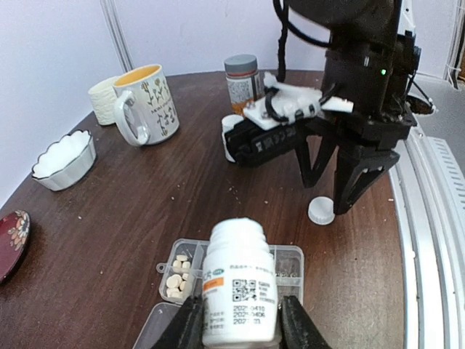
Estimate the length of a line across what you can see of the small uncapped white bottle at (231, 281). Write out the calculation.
Physical span ≈ 3.0 cm
Edges: (202, 282), (276, 281)
Span in the image = √((276 - 202)² + (282 - 281)²) = 74 px
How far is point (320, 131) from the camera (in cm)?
19.0
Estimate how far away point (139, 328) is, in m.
0.191
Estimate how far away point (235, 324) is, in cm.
7.5
